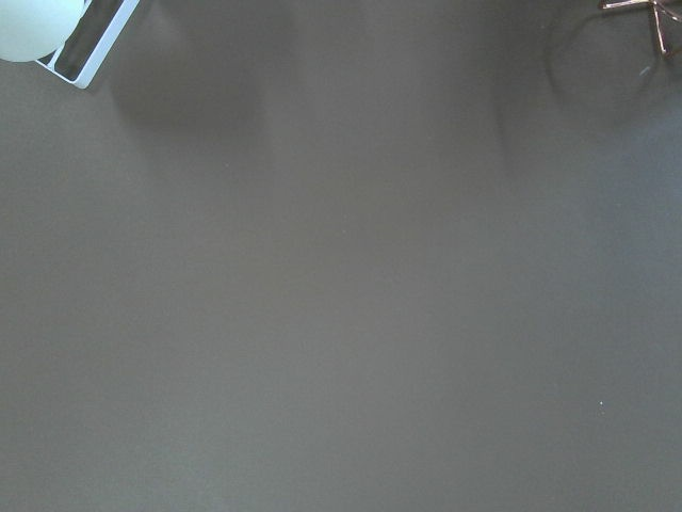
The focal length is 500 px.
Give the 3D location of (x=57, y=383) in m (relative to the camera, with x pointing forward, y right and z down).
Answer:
(0.392, -0.226, 0.099)

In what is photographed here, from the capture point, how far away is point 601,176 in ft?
1.21

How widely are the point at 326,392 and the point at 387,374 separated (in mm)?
49

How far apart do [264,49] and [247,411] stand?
0.914ft

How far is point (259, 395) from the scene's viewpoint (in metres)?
0.39

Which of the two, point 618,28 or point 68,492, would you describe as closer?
point 618,28

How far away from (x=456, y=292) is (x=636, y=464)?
188 mm

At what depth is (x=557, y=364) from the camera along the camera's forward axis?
374 millimetres

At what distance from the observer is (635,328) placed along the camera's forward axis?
1.216ft

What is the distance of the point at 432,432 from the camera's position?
1.245ft

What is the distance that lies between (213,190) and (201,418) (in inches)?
7.01

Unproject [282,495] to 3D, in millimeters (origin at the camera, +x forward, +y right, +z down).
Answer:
(386, -46, 184)

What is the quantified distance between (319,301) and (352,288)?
0.03 meters

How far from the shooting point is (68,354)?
391mm

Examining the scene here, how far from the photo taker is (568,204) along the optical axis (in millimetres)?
371

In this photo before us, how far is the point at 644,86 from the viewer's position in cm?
36.6

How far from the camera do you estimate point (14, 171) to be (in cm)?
39.0

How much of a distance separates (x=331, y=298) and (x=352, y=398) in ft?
0.26

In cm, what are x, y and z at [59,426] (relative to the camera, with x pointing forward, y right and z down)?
(39.3, -22.5, 13.3)
